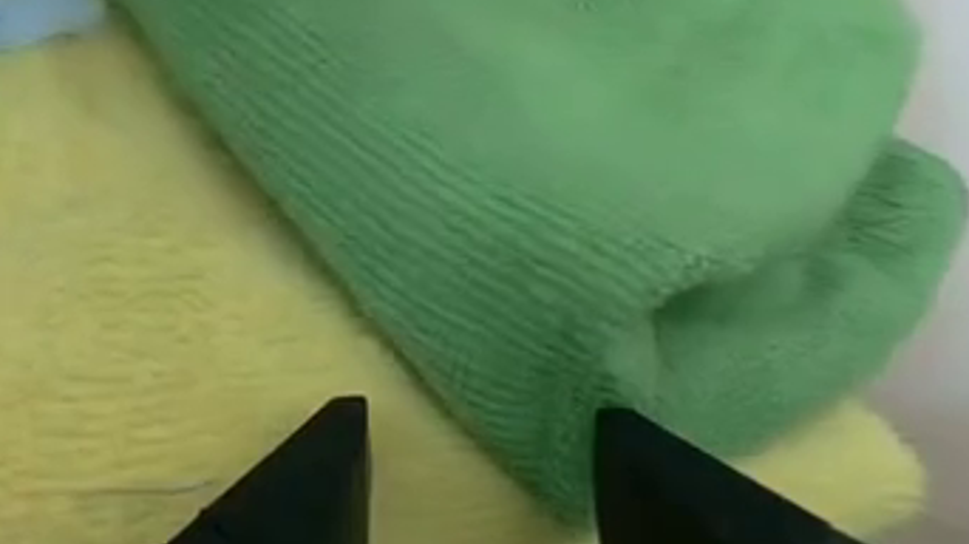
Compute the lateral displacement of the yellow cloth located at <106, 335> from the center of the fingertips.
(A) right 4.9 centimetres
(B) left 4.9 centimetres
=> B
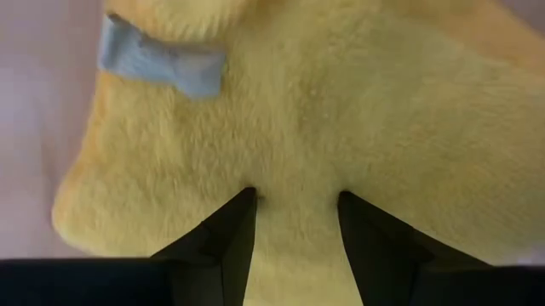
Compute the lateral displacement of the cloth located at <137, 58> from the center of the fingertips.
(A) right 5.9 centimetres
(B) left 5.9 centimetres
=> B
